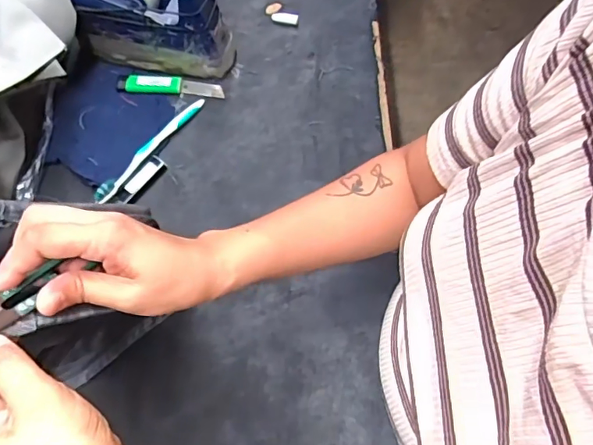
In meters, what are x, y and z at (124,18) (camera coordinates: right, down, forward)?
(-0.202, -0.240, 0.558)

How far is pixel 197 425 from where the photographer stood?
450 millimetres

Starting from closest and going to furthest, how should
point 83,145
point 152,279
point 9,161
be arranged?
point 152,279 < point 9,161 < point 83,145

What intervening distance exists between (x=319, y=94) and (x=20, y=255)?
1.389ft

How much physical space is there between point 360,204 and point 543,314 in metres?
0.17

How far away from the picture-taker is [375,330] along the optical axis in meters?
0.48

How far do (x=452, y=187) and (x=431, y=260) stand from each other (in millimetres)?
48

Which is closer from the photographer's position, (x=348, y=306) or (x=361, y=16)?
(x=348, y=306)

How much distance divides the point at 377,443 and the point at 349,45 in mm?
476

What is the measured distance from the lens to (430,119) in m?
1.50

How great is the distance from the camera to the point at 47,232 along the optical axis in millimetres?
269

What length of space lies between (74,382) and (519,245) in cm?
43.1

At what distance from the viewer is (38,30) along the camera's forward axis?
473 mm

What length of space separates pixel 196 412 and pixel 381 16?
1.58 metres

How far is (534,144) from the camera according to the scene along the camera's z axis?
0.24 m

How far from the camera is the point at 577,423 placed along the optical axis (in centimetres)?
20.0

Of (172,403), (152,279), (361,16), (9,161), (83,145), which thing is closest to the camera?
(152,279)

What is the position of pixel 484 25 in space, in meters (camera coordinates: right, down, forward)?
(0.668, -0.698, 1.686)

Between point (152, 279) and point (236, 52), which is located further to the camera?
point (236, 52)

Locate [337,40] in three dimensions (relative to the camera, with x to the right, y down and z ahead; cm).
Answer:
(5.4, -24.1, 63.2)

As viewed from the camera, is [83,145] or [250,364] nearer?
[250,364]

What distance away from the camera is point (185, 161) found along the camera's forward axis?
0.57 meters

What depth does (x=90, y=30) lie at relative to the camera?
588mm
